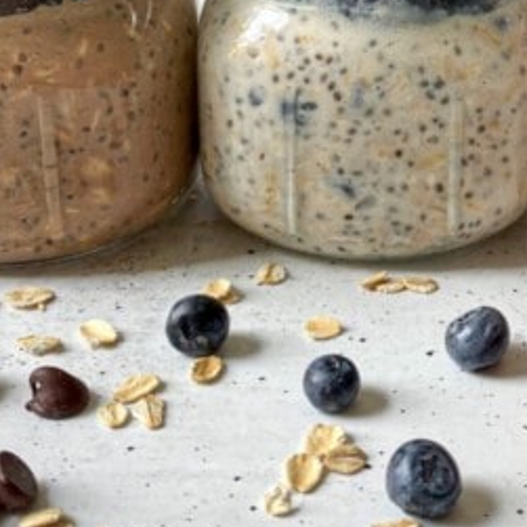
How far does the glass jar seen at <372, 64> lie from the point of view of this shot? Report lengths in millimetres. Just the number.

423

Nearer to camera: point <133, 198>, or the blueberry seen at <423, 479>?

blueberry seen at <423, 479>

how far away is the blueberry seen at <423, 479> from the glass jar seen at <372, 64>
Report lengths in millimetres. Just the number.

101

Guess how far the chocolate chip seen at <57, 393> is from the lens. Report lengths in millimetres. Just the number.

386

